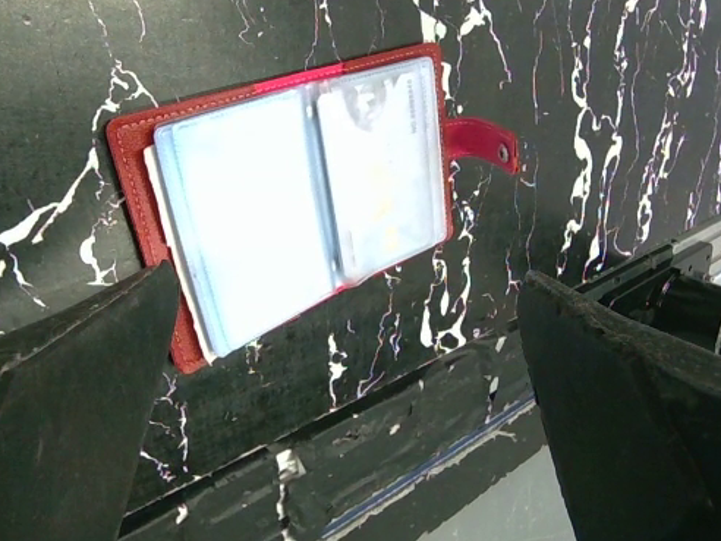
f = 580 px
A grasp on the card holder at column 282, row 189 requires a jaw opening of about 9.8 cm.
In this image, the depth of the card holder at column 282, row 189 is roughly 23.3 cm.
